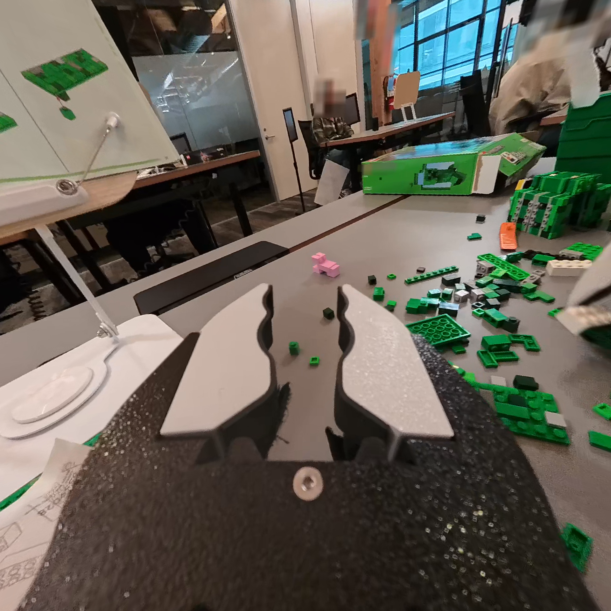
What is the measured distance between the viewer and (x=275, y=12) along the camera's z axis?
3.32 m

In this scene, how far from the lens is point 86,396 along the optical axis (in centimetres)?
23.2

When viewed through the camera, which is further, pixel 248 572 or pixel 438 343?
pixel 438 343

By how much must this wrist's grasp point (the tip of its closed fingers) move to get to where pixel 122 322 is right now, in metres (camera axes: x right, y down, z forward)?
(-0.254, 0.033, 0.210)

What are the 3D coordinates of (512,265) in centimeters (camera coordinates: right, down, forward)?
(22.6, -4.4, 28.0)

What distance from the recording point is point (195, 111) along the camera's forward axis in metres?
3.19

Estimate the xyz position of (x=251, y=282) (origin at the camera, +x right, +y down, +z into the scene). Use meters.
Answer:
(-0.081, -0.035, 0.382)

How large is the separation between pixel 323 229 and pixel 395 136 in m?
2.43

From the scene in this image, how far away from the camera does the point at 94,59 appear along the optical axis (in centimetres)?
23.0

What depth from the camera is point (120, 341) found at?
30.7 cm

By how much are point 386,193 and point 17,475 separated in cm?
73.3

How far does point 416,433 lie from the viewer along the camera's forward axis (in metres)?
0.06

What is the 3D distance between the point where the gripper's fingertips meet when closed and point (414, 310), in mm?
152

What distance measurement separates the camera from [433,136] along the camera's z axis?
3888mm

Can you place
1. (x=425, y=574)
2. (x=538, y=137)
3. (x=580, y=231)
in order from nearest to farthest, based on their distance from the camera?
(x=425, y=574) → (x=580, y=231) → (x=538, y=137)

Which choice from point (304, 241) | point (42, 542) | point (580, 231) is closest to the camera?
point (42, 542)

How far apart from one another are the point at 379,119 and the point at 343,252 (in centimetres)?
376.2

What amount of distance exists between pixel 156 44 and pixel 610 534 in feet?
14.20

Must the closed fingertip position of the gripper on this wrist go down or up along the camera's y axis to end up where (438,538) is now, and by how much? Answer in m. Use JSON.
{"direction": "down", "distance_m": 0.048}

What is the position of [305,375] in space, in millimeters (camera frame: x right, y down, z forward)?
(0, 59, 217)

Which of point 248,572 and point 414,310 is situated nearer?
point 248,572

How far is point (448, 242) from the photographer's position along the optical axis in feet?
1.20

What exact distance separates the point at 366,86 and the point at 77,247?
522.9cm

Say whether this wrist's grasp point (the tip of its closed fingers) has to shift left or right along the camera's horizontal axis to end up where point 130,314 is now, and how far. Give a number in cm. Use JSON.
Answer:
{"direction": "left", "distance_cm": 25.1}

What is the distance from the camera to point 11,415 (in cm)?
22.8

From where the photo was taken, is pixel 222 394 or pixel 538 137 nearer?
pixel 222 394

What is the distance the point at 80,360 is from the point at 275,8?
4.93m
